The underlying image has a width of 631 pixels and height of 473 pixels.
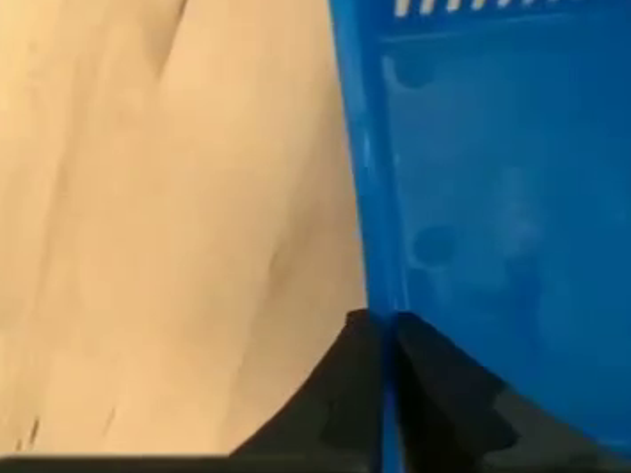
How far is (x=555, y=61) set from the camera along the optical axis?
0.159 meters

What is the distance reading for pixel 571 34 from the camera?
159mm

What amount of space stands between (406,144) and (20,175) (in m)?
0.106

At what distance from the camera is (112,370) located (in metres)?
0.160

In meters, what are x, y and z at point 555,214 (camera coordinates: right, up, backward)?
(0.067, 0.006, -0.159)

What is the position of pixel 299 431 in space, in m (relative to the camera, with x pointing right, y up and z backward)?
(-0.002, -0.021, -0.064)

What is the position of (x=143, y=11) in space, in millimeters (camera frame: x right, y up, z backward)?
(-47, 62, -160)

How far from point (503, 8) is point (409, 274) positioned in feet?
0.253

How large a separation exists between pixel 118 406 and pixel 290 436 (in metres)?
0.113

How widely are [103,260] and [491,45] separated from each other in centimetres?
12.2

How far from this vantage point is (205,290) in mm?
159

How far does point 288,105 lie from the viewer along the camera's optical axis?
0.520 ft

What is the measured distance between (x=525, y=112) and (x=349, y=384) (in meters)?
0.114

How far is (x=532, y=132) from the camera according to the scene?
159 mm

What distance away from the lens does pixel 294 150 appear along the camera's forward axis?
158 mm

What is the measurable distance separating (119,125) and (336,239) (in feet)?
0.220

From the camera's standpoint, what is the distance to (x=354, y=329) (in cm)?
9.6

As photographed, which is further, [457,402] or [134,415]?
[134,415]

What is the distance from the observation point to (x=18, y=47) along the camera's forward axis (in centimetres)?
16.1

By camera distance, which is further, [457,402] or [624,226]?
[624,226]

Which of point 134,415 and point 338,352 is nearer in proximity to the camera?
point 338,352
